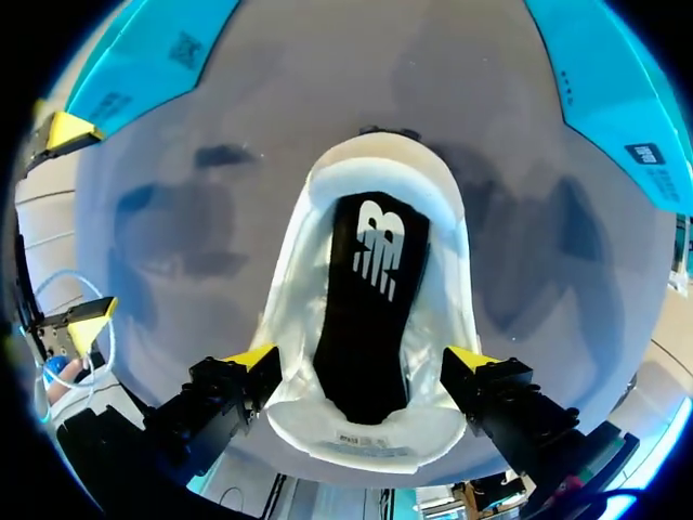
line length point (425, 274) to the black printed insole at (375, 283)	0.031 metres
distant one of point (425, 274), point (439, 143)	Point (439, 143)
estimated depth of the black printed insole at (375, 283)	0.140 metres
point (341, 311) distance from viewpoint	0.146 metres
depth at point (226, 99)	0.150 metres
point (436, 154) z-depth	0.158 metres
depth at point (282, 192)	0.173 metres
